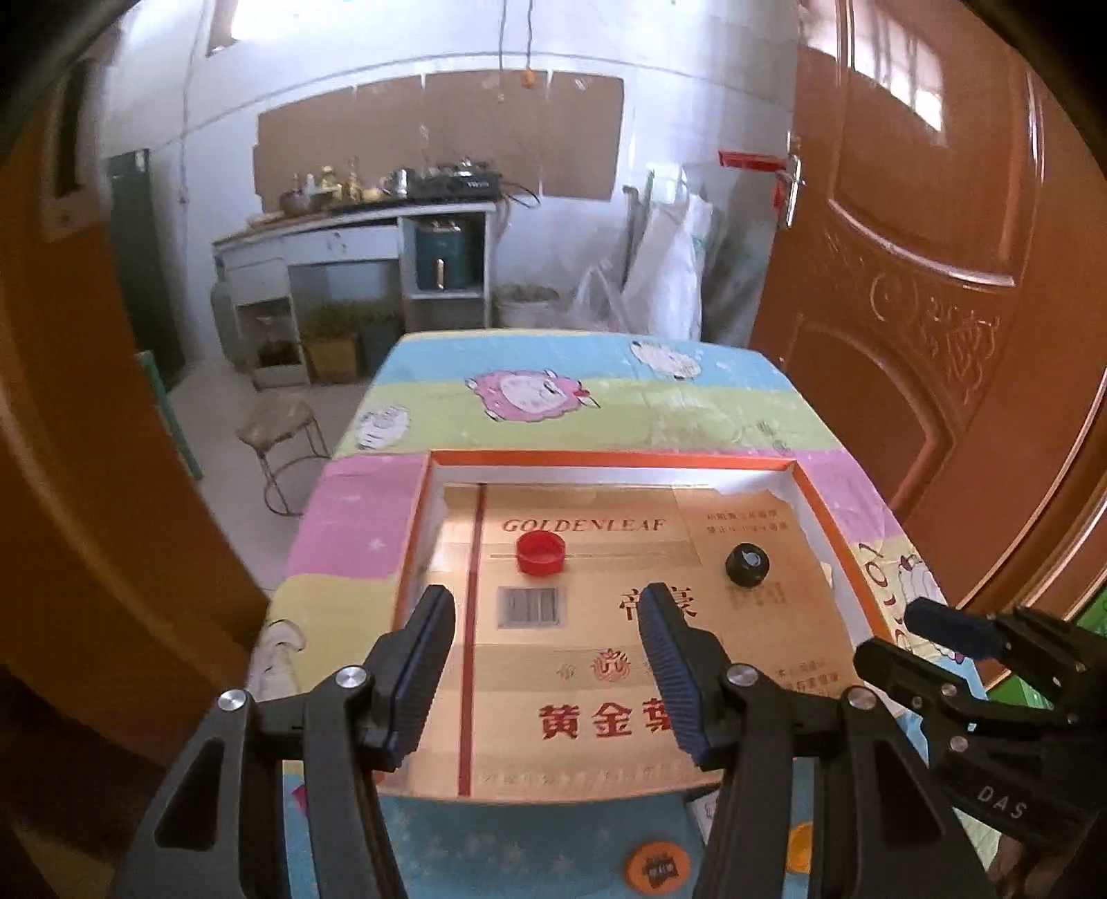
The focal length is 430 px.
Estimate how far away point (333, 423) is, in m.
1.461
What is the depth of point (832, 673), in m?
0.209
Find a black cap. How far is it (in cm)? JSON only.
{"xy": [747, 563], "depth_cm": 25.4}
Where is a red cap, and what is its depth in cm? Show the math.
Pixel: (540, 550)
Edges: (516, 553), (565, 553)
Apparent size = 565 - 516 = 49 px
Physical size ≈ 3.0 cm
Depth = focal length × physical size / apparent size = 430 × 3.0 / 49 = 26.3 cm
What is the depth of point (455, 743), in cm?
18.1
